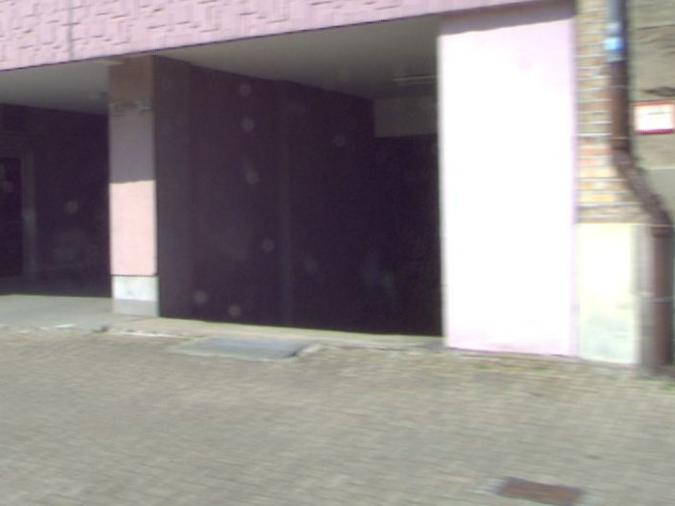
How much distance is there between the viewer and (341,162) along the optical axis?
14123mm

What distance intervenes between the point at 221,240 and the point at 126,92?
7.28 feet

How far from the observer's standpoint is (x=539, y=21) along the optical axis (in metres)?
7.42

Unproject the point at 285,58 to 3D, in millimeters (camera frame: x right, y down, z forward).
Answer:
(-593, -2081, 10566)

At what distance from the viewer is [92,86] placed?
12.3m

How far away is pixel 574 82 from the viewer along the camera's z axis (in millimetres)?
7330

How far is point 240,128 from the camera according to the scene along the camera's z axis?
11.8 m

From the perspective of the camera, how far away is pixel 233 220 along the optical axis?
1169cm

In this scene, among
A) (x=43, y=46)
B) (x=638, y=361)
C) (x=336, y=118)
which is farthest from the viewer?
(x=336, y=118)

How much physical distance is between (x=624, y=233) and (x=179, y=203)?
16.3ft

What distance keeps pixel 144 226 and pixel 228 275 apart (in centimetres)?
173

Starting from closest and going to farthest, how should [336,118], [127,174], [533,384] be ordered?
[533,384]
[127,174]
[336,118]

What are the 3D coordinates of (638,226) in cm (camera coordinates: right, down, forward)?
(206, -19, 715)

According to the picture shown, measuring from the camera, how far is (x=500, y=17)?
7517mm

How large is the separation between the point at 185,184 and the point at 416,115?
547 centimetres

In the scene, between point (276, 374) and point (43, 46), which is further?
point (43, 46)

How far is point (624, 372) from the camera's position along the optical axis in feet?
23.4

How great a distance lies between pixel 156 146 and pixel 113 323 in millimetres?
1910

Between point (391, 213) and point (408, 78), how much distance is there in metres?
3.76

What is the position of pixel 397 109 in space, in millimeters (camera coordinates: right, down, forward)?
(876, -2155, 15127)

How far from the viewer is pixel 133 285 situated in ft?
33.5

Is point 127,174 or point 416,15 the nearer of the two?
point 416,15

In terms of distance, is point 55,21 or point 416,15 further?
point 55,21
